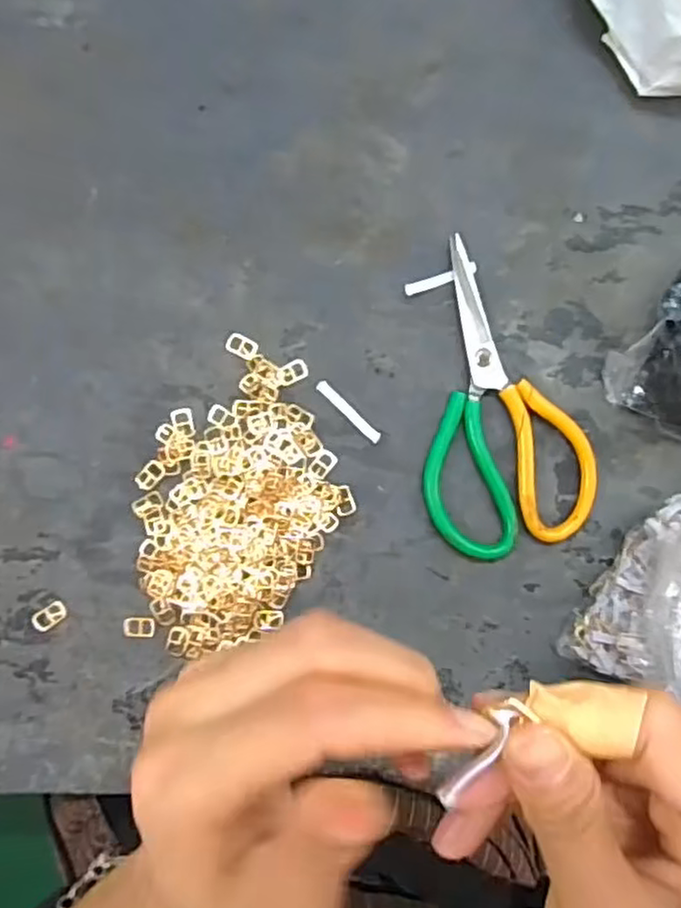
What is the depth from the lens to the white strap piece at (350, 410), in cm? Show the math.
Edge pixels: (317, 382), (379, 442)
Actual span parallel to the image plane ≈ 5.3 cm
Span in pixels = √((379 − 317)² + (442 − 382)²) = 86 px
Focal length ≈ 690 px
Distance from the camera = focal length × actual span ÷ span in pixels = 690 × 5.3 ÷ 86 = 42.5 cm
